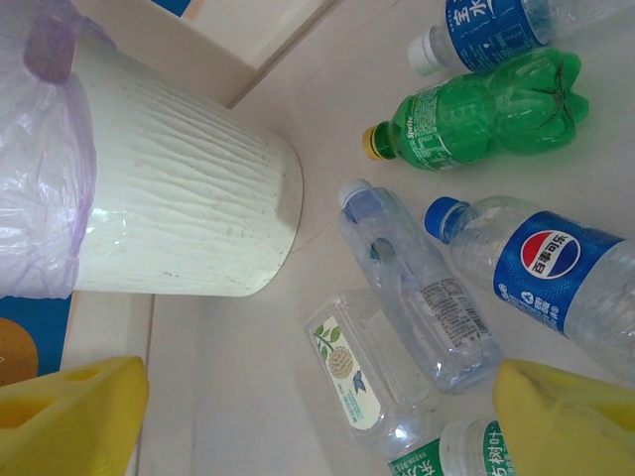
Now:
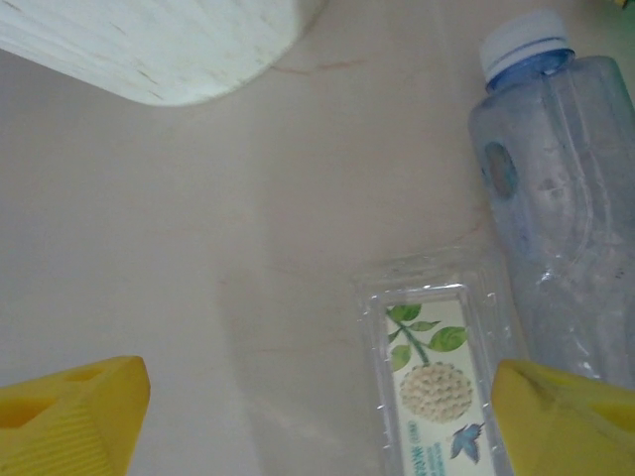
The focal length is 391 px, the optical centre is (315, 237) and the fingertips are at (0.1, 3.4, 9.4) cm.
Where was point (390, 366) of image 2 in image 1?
[323, 359]
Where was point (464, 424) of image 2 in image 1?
[354, 373]
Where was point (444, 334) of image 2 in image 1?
[333, 333]
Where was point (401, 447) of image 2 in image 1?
[340, 399]
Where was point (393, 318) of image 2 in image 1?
[317, 336]
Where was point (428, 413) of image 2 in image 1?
[341, 375]
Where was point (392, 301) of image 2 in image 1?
[314, 328]
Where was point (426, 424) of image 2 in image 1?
[342, 381]
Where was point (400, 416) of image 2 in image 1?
[334, 383]
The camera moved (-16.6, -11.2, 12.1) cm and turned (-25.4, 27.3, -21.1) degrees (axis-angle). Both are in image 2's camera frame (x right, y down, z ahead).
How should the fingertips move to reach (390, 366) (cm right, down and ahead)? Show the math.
Match in image 1: (323, 359)
Lens distortion: small
With the camera's turn undone = (323, 359) rotated by (25.4, -27.3, 21.1) degrees = (111, 142)
Parallax in x = 111 - 390 = -279 px
Pixels from centre = 111 - 315 = -204 px
Depth = (focal length * move right - pixels from centre * move ahead) / parallax = (391 * (-16.6) - (-204) * 12.1) / (-279) = (-6490.6 - (-2468.4)) / (-279) = -4022.2 / (-279) = 14.4 cm
Right of the camera = (x - centre x) * depth / focal length = (390 - 315) * 14.4 / 391 = 2.8 cm
Down from the camera = (y - centre y) * depth / focal length = (366 - 237) * 14.4 / 391 = 4.8 cm
From the fingertips = (right, down, depth) - fingertips = (2.8, 4.8, 14.4) - (0.1, 3.4, 9.4) = (2.7, 1.4, 5.0) cm
Between the fingers? no
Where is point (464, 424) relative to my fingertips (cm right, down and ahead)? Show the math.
Match in image 1: (354, 373)
Lens distortion: small
With the camera's turn undone = (354, 373) rotated by (25.4, -27.3, 21.1) degrees = (142, 167)
Parallax in x = 142 - 464 = -322 px
Pixels from centre = 142 - 315 = -173 px
Depth = (focal length * move right - pixels from centre * move ahead) / parallax = (391 * (-16.6) - (-173) * 12.1) / (-322) = (-6490.6 - (-2093.3)) / (-322) = -4397.3 / (-322) = 13.7 cm
Right of the camera = (x - centre x) * depth / focal length = (464 - 315) * 13.7 / 391 = 5.2 cm
Down from the camera = (y - centre y) * depth / focal length = (424 - 237) * 13.7 / 391 = 6.6 cm
From the fingertips = (right, down, depth) - fingertips = (5.2, 6.6, 13.7) - (0.1, 3.4, 9.4) = (5.1, 3.2, 4.3) cm
Between the fingers? no
